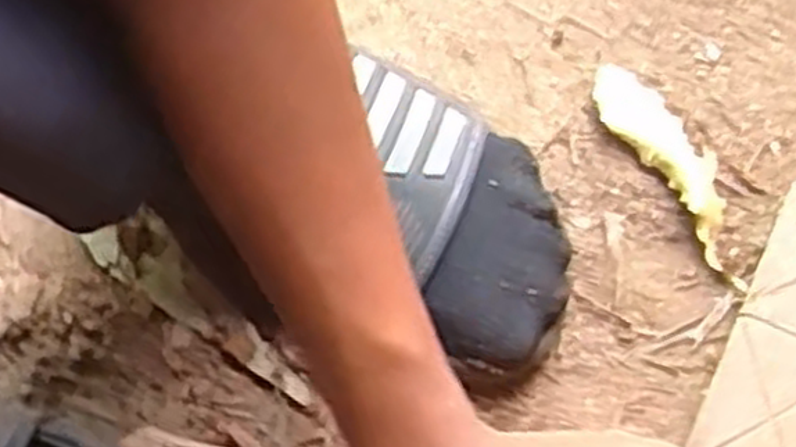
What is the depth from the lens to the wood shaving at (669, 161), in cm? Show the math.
Opposite edges: (592, 83), (745, 287)
Actual size parallel to the image plane ≈ 12.1 cm
Apparent size = √((745 - 592)² + (287 - 83)²) = 255 px
Focal length ≈ 990 px
Depth = focal length × actual size / apparent size = 990 × 12.1 / 255 = 47.0 cm
